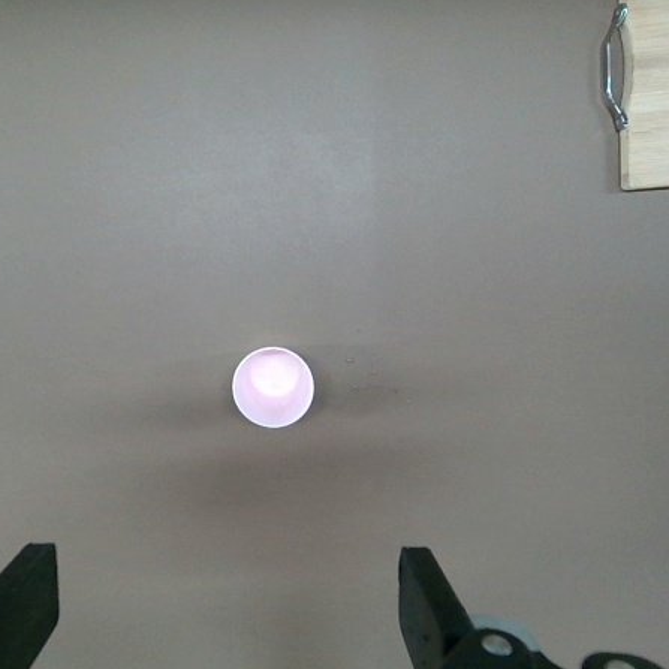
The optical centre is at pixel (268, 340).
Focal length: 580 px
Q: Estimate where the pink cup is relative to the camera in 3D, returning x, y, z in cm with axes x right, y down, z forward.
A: (0.4, 3.9, 59.7)
